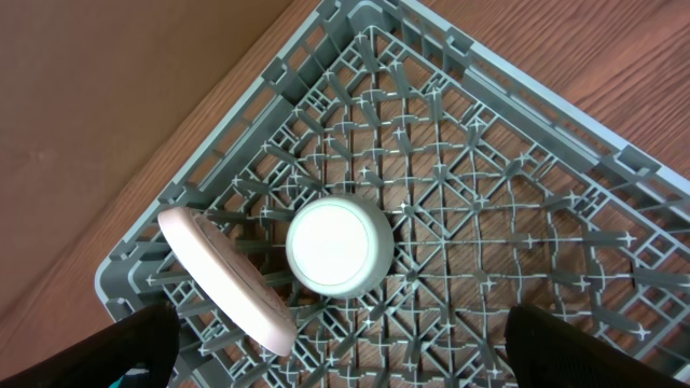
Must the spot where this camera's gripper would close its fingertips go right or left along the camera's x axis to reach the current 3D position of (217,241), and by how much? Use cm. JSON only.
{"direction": "left", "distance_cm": 11.1}

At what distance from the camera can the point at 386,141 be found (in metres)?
0.44

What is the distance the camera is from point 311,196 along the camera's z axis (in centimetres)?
45.0

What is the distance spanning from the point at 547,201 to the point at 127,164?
0.57 m

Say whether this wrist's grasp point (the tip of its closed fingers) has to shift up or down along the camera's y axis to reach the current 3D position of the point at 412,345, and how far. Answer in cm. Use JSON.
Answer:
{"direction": "down", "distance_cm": 13.8}

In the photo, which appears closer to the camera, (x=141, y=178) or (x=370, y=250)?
(x=370, y=250)

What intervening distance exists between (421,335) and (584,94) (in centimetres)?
33.5

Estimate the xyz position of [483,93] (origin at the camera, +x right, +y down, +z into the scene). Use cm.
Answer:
(15.9, -11.2, 39.1)

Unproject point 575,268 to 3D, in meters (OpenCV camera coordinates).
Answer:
(0.249, 0.081, 0.370)

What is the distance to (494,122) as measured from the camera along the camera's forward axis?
41.1cm

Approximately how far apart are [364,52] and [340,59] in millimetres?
62

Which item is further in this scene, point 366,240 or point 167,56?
point 167,56

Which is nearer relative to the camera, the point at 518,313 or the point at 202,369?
the point at 518,313

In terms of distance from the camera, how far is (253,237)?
472mm

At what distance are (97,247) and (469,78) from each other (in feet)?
1.95

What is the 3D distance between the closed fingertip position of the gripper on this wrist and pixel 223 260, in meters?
0.22

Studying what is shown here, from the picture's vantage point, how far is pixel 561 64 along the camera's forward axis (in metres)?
0.41

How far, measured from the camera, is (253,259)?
45.7cm

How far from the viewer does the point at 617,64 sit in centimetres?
39.2

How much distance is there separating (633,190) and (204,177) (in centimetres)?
46.7

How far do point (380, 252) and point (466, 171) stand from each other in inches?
5.88

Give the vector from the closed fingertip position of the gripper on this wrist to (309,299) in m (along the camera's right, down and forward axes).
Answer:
(-0.040, 0.100, 0.349)

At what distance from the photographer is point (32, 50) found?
346mm

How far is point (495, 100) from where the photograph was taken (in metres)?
0.38

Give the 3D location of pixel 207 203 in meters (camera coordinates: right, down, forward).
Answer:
(-0.182, 0.014, 0.475)

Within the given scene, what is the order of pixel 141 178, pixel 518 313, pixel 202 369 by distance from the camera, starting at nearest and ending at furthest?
pixel 518 313, pixel 202 369, pixel 141 178

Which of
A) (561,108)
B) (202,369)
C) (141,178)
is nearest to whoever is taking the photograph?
(561,108)
